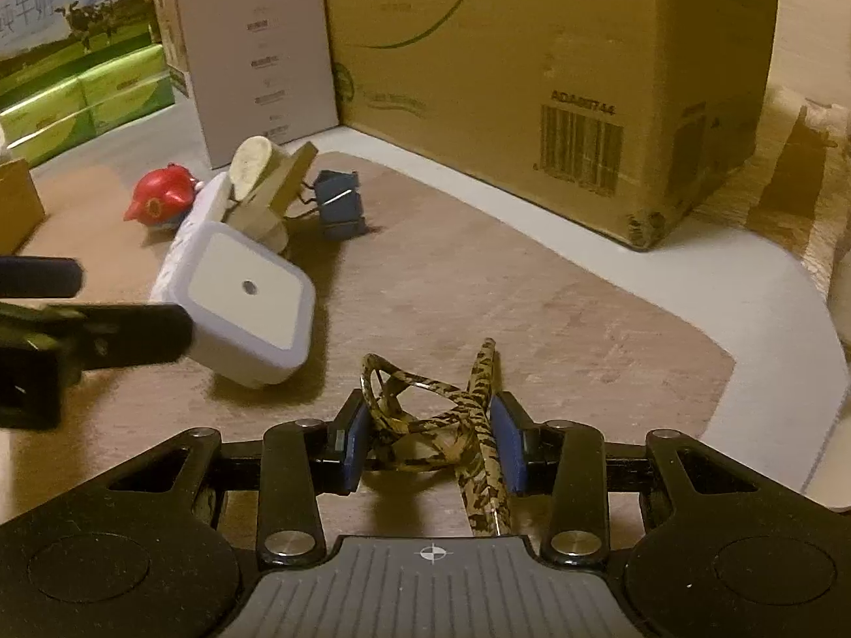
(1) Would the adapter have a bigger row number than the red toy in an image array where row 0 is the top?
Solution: Yes.
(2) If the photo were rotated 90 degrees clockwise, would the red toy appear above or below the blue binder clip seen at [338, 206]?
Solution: Above.
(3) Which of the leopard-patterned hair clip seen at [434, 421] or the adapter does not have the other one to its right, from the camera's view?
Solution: The leopard-patterned hair clip.
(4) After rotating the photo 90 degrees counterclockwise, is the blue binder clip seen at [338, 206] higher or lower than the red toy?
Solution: Higher.
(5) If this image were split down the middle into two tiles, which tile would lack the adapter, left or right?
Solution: Right.
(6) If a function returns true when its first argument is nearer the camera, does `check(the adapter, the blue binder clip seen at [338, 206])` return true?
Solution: Yes.
